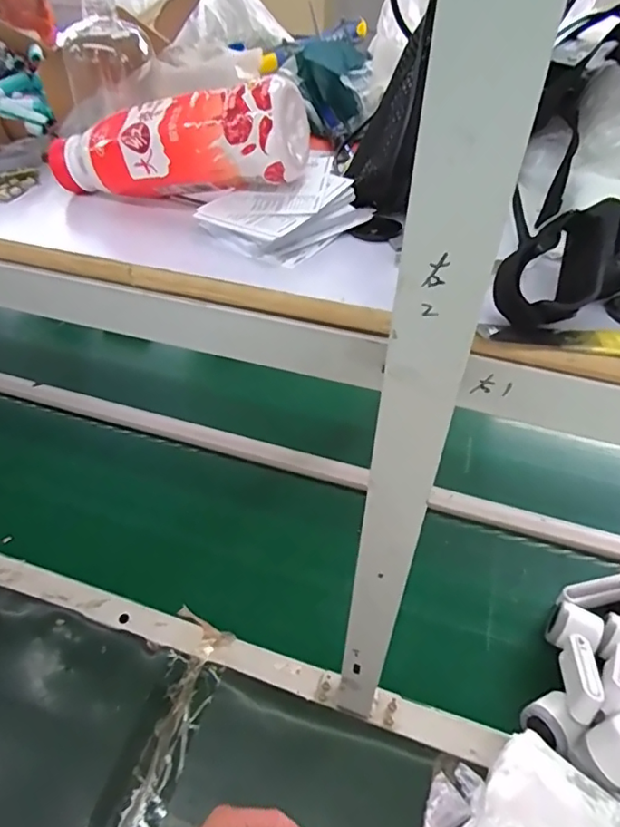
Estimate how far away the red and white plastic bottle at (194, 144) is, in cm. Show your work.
Edges: (51, 173), (308, 122)
Physical size ≈ 19.2 cm
Size in the image = sqrt((308 - 51)^2 + (173 - 122)^2) = 262 px
Focal length ≈ 530 px
Distance = focal length * physical size / size in the image = 530 * 19.2 / 262 = 38.8 cm
